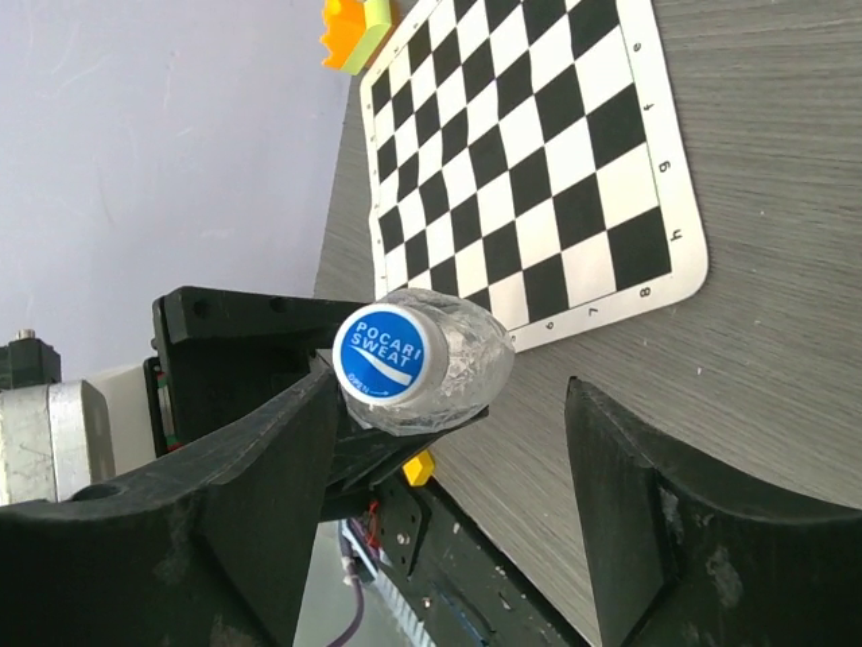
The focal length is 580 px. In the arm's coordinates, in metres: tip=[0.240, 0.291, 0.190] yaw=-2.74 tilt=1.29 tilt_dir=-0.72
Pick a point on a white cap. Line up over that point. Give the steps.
White cap: at (391, 349)
Where the gripper would land: (791, 403)
Error right in the picture ≈ -0.019 m
Error up in the picture ≈ 0.011 m
Picture right, in the arm's axes = (cos(yaw), sin(yaw)) = (cos(-2.74), sin(-2.74)) = (-0.920, -0.391)
Picture up, in the arm's axes = (-sin(yaw), cos(yaw)) = (0.391, -0.920)
Move = error right × picture right + error up × picture up = -0.019 × (-0.920, -0.391) + 0.011 × (0.391, -0.920) = (0.022, -0.003) m
New position = tip + move = (0.240, 0.291) + (0.022, -0.003) = (0.262, 0.288) m
Distance to move = √(0.022² + (-0.003)²) = 0.022 m
Lined up before the move (within 0.02 m)? 0.022 ≥ 0.02, so no
